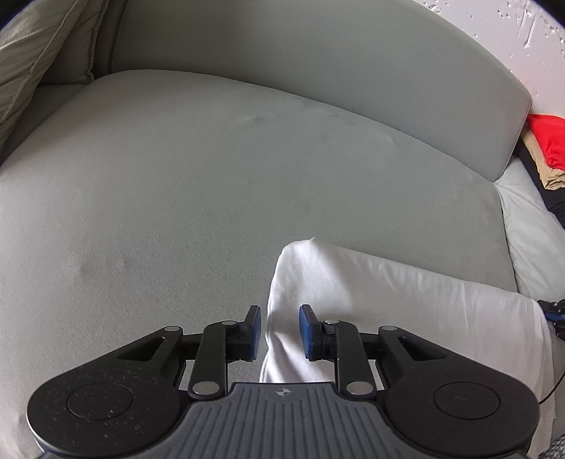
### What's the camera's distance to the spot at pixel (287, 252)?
Its depth is about 20.7 centimetres.

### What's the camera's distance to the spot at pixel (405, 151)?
Its depth is about 35.2 centimetres.

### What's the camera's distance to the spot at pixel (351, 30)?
Its depth is about 31.1 centimetres.

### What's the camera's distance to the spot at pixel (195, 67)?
Its depth is about 36.0 centimetres.

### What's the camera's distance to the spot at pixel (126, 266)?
Its depth is about 17.2 centimetres.

